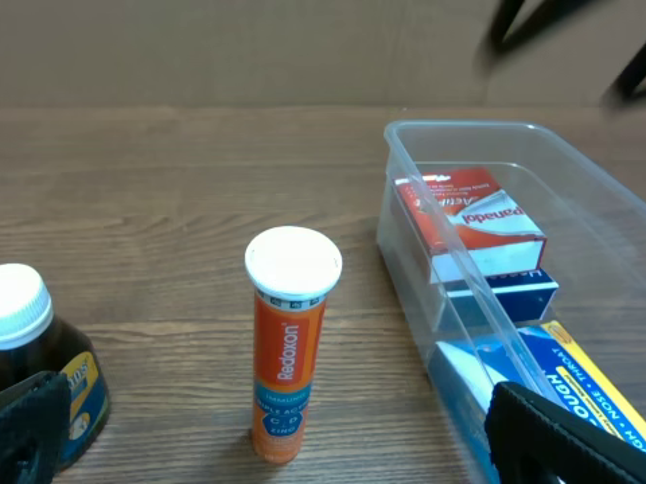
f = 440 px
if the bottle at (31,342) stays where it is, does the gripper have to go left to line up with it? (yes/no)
yes

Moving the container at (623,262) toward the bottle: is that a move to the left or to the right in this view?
left

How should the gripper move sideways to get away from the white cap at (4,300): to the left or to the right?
right

